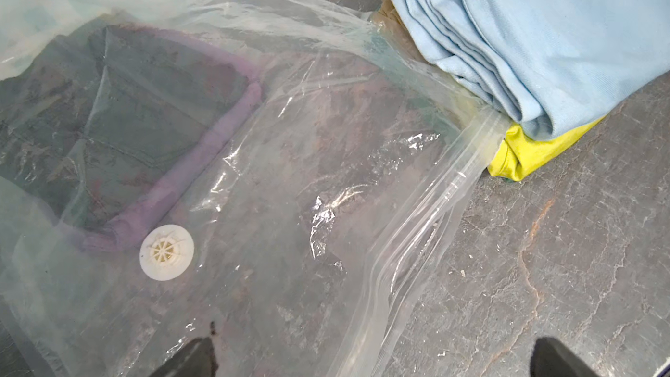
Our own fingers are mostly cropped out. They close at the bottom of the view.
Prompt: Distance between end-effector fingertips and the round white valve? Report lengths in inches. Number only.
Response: 13.1

